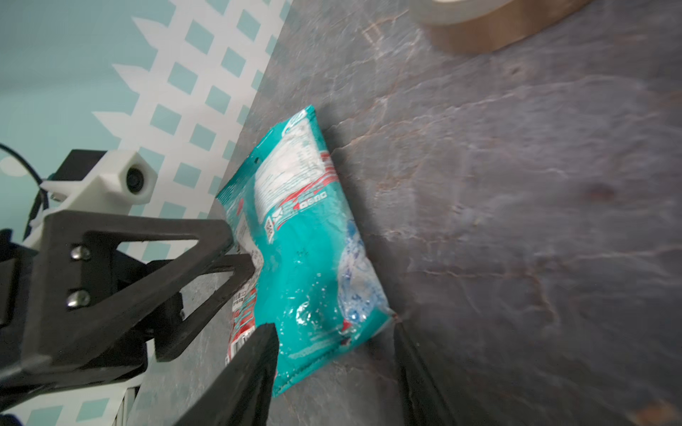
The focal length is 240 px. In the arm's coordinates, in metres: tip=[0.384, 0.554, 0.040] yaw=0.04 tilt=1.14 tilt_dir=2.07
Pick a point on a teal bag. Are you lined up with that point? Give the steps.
Teal bag: pixel (313, 290)
Going straight down, the gripper lands at: (349, 342)
Offset right in the picture ~ -0.015 m
Offset up in the picture ~ 0.021 m
Picture right, in the arm's axes = (cos(yaw), sin(yaw)) = (cos(0.04), sin(0.04)) = (0.999, 0.040)
Picture up, in the arm's axes = (-sin(yaw), cos(yaw)) = (-0.040, 0.999)
Move = offset right * picture right + offset up * picture up = -0.015 * (0.999, 0.040) + 0.021 * (-0.040, 0.999) = (-0.016, 0.020) m
Target = tip + move = (0.384, 0.554) + (-0.016, 0.020) = (0.368, 0.574) m
Distance to move = sqrt((-0.016)**2 + 0.020**2) = 0.026 m
Lined up (within 0.02 m)? 0.026 >= 0.02, so no
